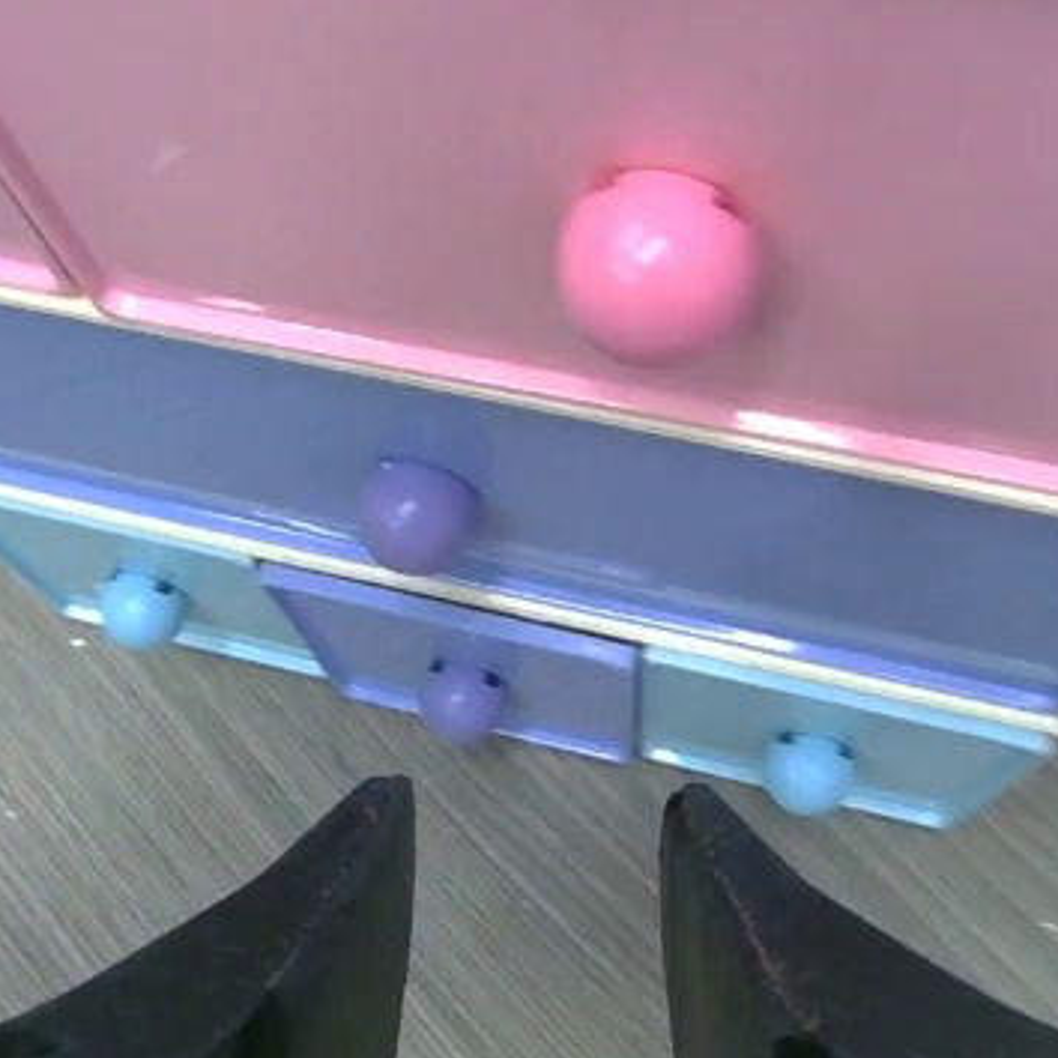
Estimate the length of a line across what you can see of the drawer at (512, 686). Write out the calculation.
True size: about 7.1 cm
Opposite edges: (305, 638), (631, 714)
Size in pixels = sqrt((631 - 305)^2 + (714 - 638)^2) = 335 px
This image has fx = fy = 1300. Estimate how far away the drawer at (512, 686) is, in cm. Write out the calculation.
Depth = focal length * true size / size in pixels = 1300 * 7.1 / 335 = 27.6 cm
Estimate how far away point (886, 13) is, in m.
0.100
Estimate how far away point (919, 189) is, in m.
0.116
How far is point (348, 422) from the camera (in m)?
0.188
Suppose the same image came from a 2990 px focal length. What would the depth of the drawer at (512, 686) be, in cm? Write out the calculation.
Depth = focal length * true size / size in pixels = 2990 * 7.1 / 335 = 63.4 cm
